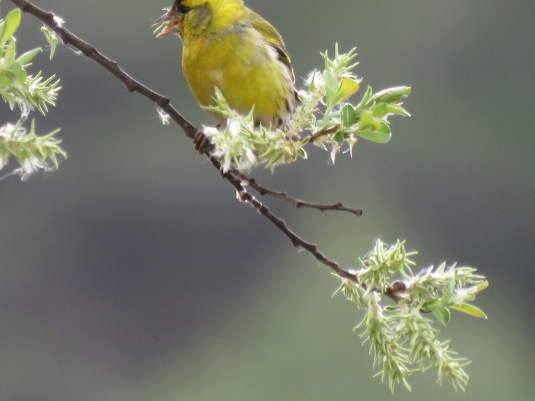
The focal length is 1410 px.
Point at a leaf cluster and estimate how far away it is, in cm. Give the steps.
Position in the image: (308, 119)
Endpoints: (215, 148), (410, 88)
Apparent size = sqrt((410 - 215)^2 + (148 - 88)^2) = 204 px
Physical size ≈ 8.5 cm
Depth = focal length * physical size / apparent size = 1410 * 8.5 / 204 = 58.8 cm
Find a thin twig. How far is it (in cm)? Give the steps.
Position in the image: (292, 199)
Endpoints: (233, 171), (360, 215)
Apparent size = sqrt((360 - 233)^2 + (215 - 171)^2) = 134 px
Physical size ≈ 5.8 cm
Depth = focal length * physical size / apparent size = 1410 * 5.8 / 134 = 61.0 cm
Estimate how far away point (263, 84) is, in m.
0.889
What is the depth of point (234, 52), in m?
0.902
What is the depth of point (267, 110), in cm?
88.9
